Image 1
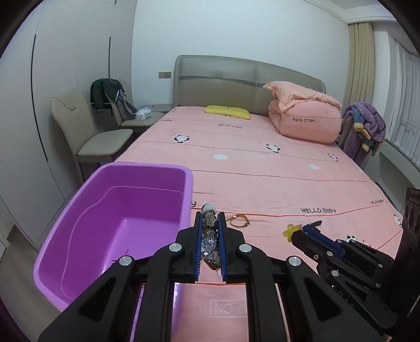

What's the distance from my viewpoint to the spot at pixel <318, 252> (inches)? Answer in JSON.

{"estimate_in": 4}

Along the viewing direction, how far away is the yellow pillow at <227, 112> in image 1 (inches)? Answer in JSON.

{"estimate_in": 62}

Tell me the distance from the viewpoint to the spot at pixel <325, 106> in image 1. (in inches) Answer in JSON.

{"estimate_in": 40}

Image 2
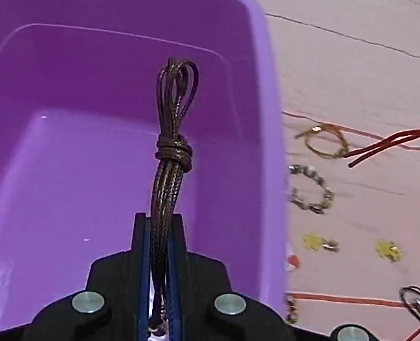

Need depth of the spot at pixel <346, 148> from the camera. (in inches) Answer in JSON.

{"estimate_in": 20}

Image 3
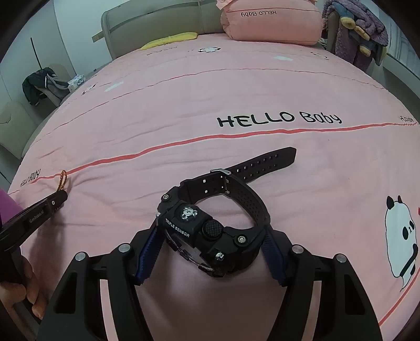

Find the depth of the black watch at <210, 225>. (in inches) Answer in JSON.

{"estimate_in": 3}

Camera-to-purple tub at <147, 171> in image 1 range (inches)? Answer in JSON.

{"estimate_in": 15}

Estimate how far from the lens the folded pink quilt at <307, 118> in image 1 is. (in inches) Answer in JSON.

{"estimate_in": 41}

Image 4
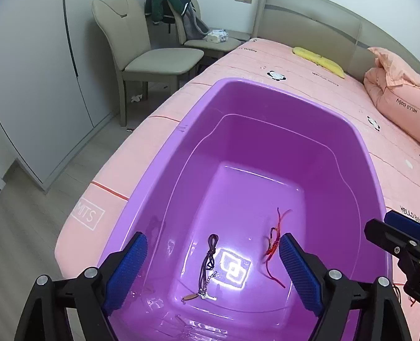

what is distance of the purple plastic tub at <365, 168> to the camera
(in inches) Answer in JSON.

{"estimate_in": 8}

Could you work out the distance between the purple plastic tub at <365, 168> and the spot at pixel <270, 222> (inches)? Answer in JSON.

{"estimate_in": 8}

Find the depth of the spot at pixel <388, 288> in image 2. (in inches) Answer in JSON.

{"estimate_in": 16}

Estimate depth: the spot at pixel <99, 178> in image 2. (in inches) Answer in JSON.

{"estimate_in": 16}

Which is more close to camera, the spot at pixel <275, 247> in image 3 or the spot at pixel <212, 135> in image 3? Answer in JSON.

{"estimate": "spot at pixel <275, 247> in image 3"}

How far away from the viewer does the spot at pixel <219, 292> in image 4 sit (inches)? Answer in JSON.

{"estimate_in": 10}

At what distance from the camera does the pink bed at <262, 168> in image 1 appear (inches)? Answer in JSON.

{"estimate_in": 30}

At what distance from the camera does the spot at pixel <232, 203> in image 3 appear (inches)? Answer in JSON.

{"estimate_in": 5}

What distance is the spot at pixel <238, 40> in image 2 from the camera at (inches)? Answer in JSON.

{"estimate_in": 13}

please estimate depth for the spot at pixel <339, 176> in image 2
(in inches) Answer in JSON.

{"estimate_in": 19}

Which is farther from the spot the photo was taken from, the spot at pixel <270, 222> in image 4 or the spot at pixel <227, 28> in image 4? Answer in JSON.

{"estimate": "spot at pixel <227, 28> in image 4"}

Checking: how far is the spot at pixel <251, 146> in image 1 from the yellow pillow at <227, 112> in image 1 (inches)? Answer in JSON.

{"estimate_in": 30}

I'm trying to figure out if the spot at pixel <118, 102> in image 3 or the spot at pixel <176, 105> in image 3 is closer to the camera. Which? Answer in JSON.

{"estimate": "spot at pixel <176, 105> in image 3"}

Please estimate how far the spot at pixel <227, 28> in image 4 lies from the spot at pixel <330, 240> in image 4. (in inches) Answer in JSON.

{"estimate_in": 82}

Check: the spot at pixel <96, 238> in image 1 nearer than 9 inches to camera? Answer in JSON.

{"estimate": false}

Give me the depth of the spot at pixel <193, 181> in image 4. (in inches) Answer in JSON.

{"estimate_in": 10}

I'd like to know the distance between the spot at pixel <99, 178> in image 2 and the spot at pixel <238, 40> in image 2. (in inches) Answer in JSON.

{"estimate_in": 8}

